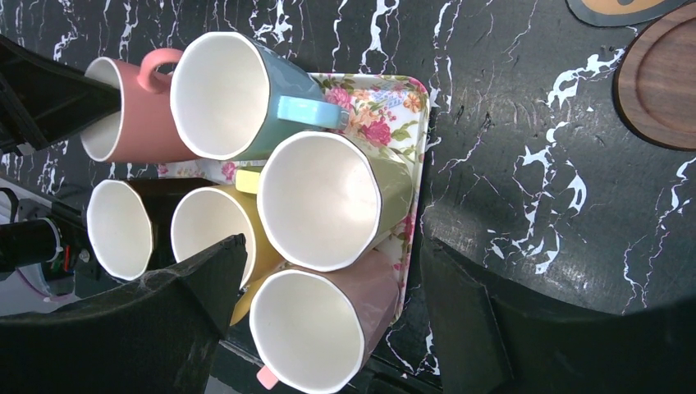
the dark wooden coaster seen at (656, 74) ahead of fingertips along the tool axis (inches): 4.7
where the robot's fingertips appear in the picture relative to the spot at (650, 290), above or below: above
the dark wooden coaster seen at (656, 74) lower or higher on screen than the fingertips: higher
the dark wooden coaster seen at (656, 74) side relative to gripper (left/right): right
